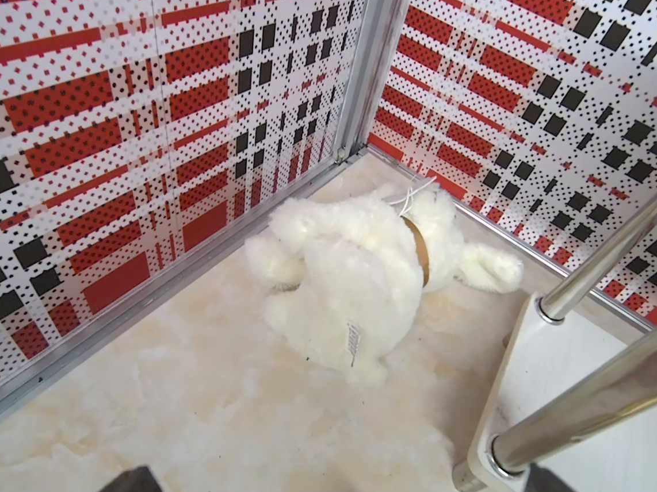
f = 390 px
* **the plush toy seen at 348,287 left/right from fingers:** Right 0.5 inches
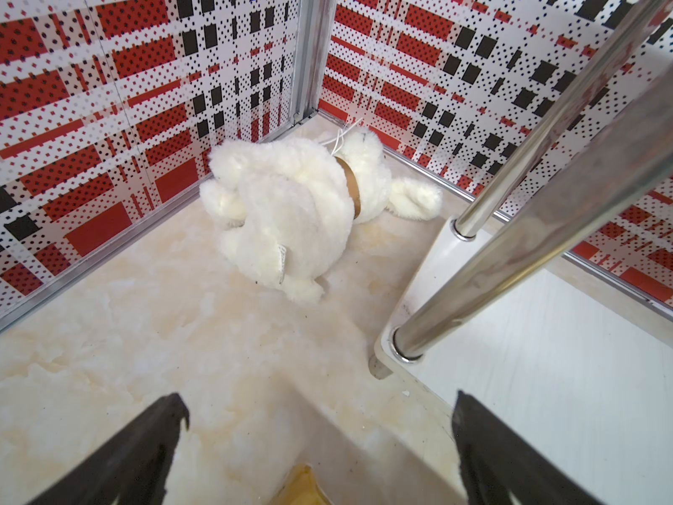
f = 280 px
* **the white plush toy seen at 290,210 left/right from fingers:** Left 0.7 inches
